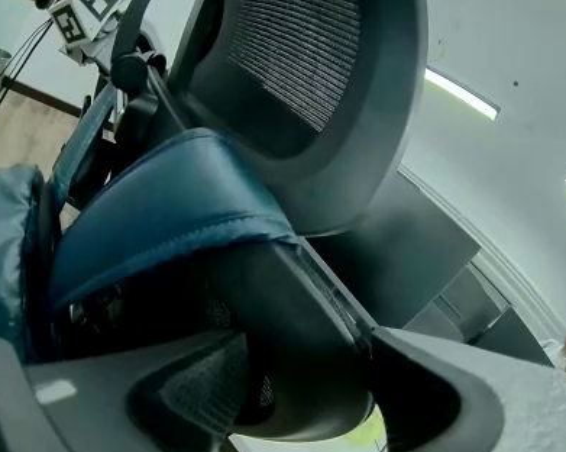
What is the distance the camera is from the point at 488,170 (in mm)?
2126

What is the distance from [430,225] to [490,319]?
0.650 metres

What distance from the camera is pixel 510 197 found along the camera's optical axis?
6.369 feet

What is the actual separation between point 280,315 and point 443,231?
0.492 m

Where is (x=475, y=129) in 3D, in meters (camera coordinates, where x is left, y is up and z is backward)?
(-2.580, 1.337, -2.161)

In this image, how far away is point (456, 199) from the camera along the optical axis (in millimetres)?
2358

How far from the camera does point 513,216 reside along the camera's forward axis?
1.913 metres

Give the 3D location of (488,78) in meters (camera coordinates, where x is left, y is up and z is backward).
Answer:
(-2.223, 1.666, -1.517)

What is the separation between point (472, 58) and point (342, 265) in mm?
2907

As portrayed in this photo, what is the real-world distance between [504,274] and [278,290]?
341.2 cm

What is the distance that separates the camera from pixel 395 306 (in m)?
0.439

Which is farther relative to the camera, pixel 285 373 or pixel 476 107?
pixel 476 107

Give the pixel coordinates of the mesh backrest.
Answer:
[311,18]

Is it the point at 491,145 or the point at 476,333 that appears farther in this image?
the point at 491,145

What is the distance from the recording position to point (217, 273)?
9.9cm

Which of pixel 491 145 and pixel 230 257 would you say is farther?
pixel 491 145

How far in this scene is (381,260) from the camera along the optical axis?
0.474 meters

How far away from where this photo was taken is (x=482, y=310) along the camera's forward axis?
2.055 ft
